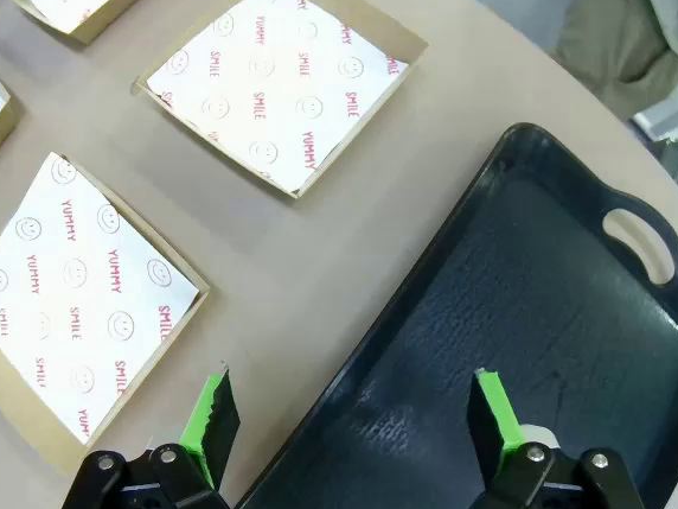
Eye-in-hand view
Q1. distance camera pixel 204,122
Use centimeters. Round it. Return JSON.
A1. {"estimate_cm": 26}

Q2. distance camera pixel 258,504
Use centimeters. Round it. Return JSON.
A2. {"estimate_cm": 21}

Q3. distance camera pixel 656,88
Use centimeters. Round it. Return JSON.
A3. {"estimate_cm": 59}

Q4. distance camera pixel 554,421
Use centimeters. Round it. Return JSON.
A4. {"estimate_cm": 25}

